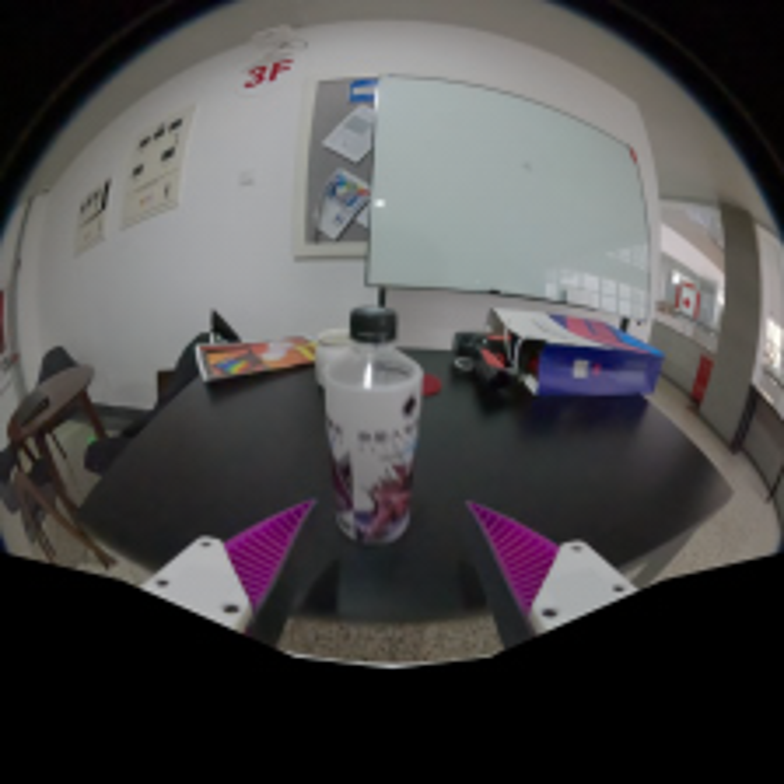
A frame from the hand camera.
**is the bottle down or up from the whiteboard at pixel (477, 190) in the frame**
down

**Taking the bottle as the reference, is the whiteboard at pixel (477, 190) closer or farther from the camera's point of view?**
farther

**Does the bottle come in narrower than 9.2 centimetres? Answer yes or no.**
yes

